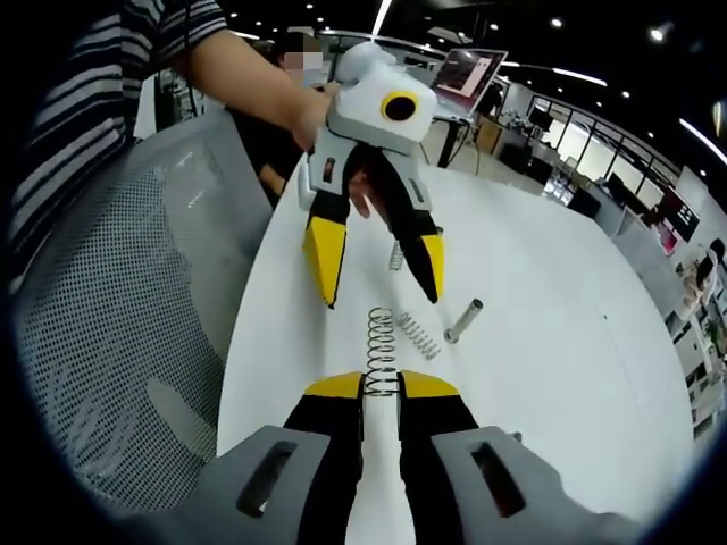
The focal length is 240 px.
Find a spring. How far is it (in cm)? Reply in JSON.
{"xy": [412, 329], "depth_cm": 22.8}
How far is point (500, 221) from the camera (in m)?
0.446
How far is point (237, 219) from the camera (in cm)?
26.4
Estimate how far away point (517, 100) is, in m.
3.599
